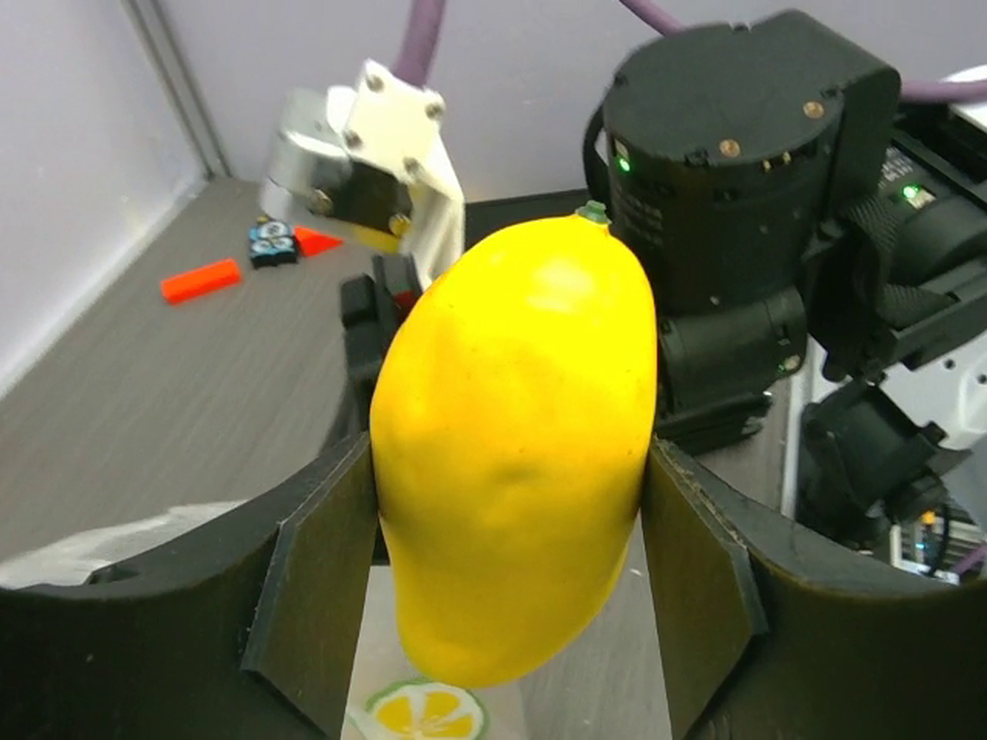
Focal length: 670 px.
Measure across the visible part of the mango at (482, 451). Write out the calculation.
Actual span: about 5.4 cm
Edges: (372, 451), (646, 451)
Span in pixels = 646 - 372 = 274 px
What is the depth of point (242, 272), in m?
0.725
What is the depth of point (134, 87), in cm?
73.5
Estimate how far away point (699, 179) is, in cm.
15.1
